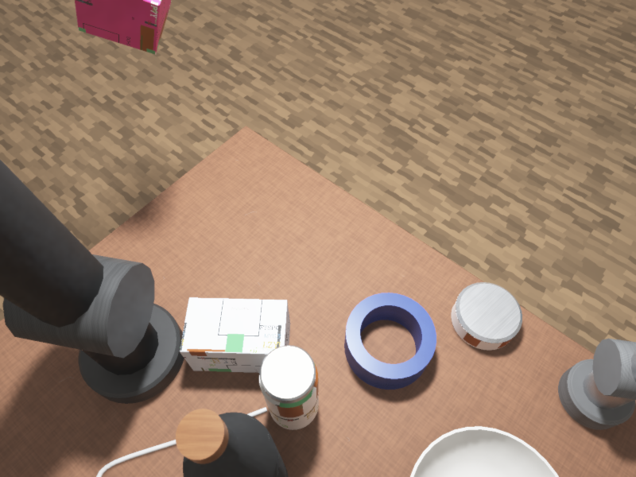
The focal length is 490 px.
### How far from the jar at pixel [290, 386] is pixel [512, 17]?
229 cm

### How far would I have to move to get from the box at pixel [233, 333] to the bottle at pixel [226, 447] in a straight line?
26 cm

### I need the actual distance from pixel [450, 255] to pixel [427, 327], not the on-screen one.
101 cm

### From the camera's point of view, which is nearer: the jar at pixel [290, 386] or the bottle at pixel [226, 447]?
the bottle

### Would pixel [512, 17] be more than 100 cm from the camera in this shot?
yep

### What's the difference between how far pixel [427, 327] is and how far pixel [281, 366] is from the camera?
12 cm

